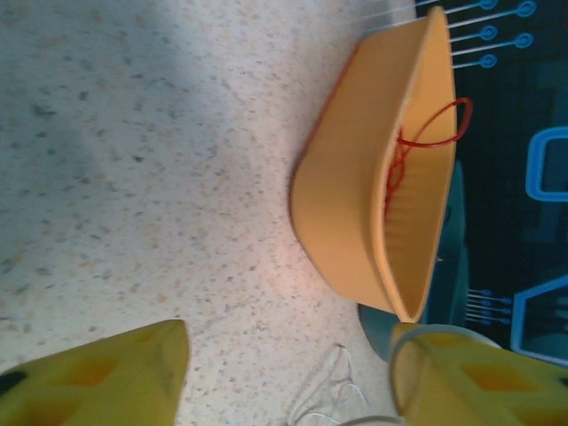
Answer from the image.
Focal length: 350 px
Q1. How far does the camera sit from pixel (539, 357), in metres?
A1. 0.800

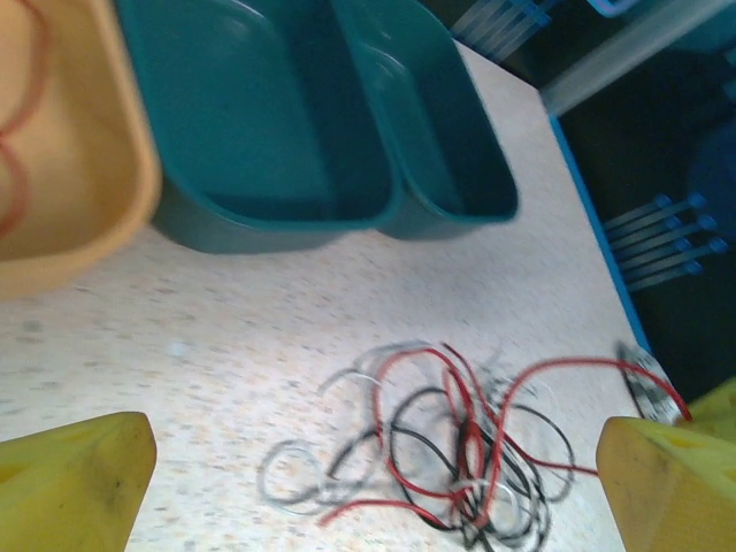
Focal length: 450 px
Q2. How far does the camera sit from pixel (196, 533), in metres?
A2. 0.212

